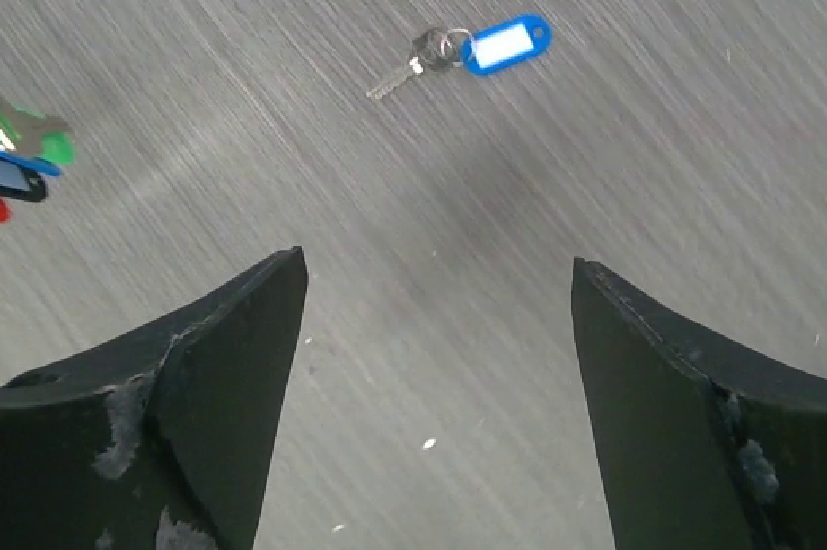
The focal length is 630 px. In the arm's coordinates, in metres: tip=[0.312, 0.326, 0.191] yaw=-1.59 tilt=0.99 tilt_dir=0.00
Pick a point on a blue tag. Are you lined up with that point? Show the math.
Blue tag: pixel (519, 40)
Where the gripper would land if lowered straight down: (449, 268)
Gap right in the image ≈ 0.036 m
Gap up in the image ≈ 0.117 m
Image right, in the arm's axes = (cos(yaw), sin(yaw)) = (cos(-1.59), sin(-1.59)) = (-0.019, -1.000)
Image up, in the arm's axes = (-sin(yaw), cos(yaw)) = (1.000, -0.019)
Move = gap right × image right + gap up × image up = 0.036 × (-0.019, -1.000) + 0.117 × (1.000, -0.019) = (0.116, -0.038) m
New position = tip + move = (0.312, 0.326) + (0.116, -0.038) = (0.428, 0.288) m
Distance to move = √(0.116² + (-0.038)²) = 0.122 m
Lined up (within 0.02 m)? 0.122 ≥ 0.02, so no
